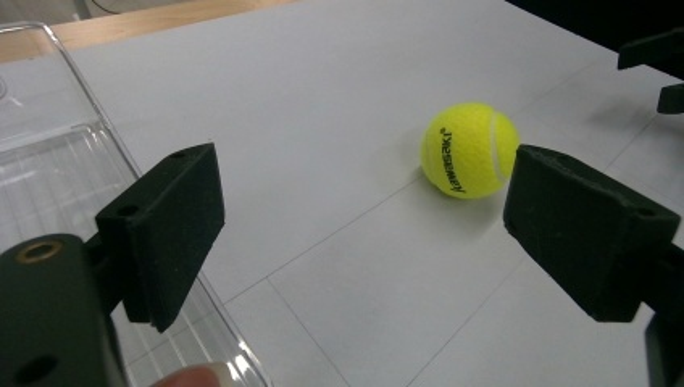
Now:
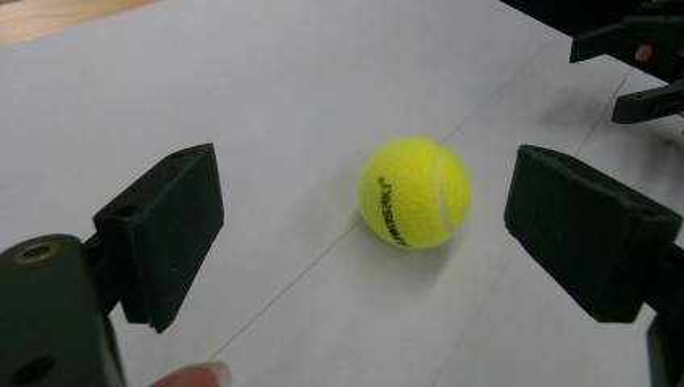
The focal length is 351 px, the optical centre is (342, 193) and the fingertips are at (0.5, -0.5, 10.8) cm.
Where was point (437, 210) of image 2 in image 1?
[491, 155]
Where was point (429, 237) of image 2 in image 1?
[482, 181]
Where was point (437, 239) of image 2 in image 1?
[489, 184]
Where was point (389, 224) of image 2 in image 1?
[448, 168]
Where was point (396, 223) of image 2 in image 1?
[453, 165]
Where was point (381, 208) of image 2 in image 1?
[442, 153]
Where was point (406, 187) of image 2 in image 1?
[465, 134]
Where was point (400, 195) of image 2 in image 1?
[459, 141]
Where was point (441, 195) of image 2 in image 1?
[494, 143]
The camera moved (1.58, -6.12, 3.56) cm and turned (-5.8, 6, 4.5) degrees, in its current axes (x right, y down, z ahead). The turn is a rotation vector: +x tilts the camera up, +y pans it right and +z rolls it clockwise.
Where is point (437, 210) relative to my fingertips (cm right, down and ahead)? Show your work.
Match in image 1: (491, 155)
Lens distortion: small
Without the rotation = (491, 155) rotated by (5.8, -6, -4.5) degrees = (447, 111)
Disparity in y = 111 - 210 = -99 px
Pixels from centre = 111 - 193 = -82 px
Depth = (focal length * move down - pixels from centre * move ahead) / disparity = (351 * (-6.12) - (-82) * 3.56) / (-99) = (-2148.12 - (-291.92)) / (-99) = -1856.2 / (-99) = 18.7 cm
Right of the camera = (x - centre x) * depth / focal length = (437 - 342) * 18.7 / 351 = 5.1 cm
Down from the camera = (y - centre y) * depth / focal length = (210 - 193) * 18.7 / 351 = 0.9 cm
Offset = (right, down, depth) - fingertips = (5.1, 0.9, 18.7) - (0.5, -0.5, 10.8) = (4.6, 1.4, 7.9) cm
Between the fingers? no
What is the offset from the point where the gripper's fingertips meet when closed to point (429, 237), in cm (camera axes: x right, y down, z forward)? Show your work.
Match in image 1: (482, 181)
Lens distortion: small
Without the rotation = (482, 181) rotated by (5.8, -6, -4.5) degrees = (439, 137)
Disparity in y = 137 - 237 = -100 px
Pixels from centre = 137 - 193 = -56 px
Depth = (focal length * move down - pixels from centre * move ahead) / disparity = (351 * (-6.12) - (-56) * 3.56) / (-100) = (-2148.12 - (-199.36)) / (-100) = -1948.76 / (-100) = 19.5 cm
Right of the camera = (x - centre x) * depth / focal length = (429 - 342) * 19.5 / 351 = 4.8 cm
Down from the camera = (y - centre y) * depth / focal length = (237 - 193) * 19.5 / 351 = 2.4 cm
Offset = (right, down, depth) - fingertips = (4.8, 2.4, 19.5) - (0.5, -0.5, 10.8) = (4.3, 2.9, 8.7) cm
Between the fingers? no
